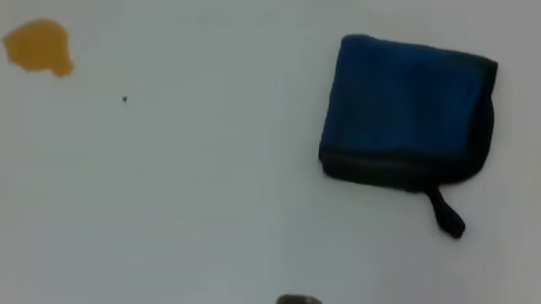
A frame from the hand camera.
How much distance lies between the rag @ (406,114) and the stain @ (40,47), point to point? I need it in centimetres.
roughly 29.2 centimeters
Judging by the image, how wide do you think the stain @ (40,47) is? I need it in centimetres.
I'd estimate 5.0 centimeters.
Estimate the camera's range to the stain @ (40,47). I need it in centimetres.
About 59.6 centimeters from the camera.
